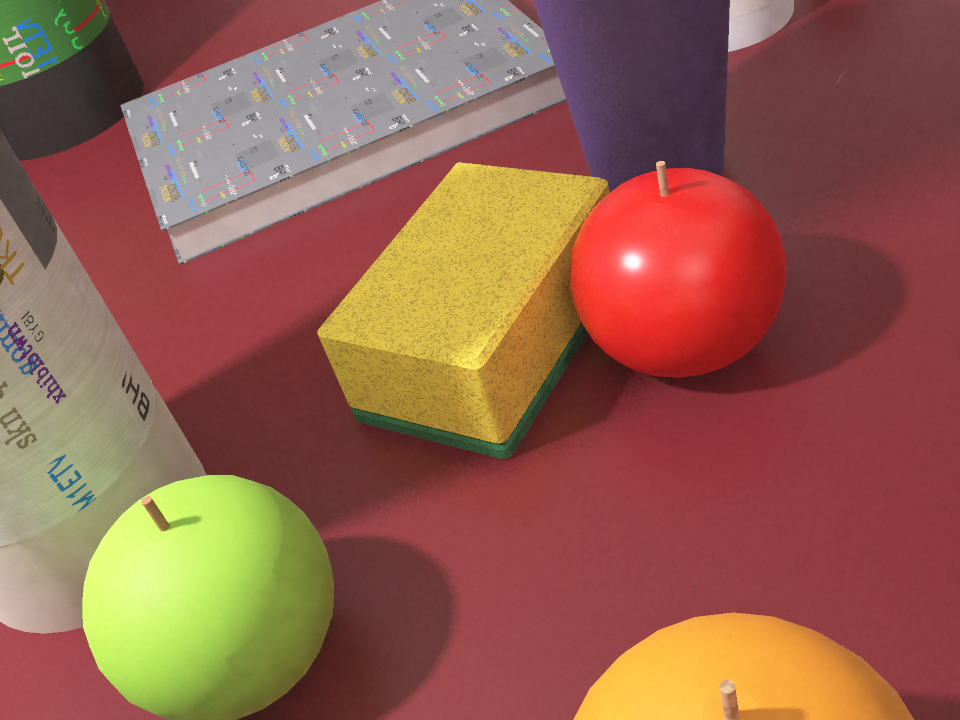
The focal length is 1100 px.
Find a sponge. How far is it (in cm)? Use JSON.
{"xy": [467, 310], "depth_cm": 31.8}
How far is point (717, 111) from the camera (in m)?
0.381
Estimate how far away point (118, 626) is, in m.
0.252
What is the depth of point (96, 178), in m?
0.515
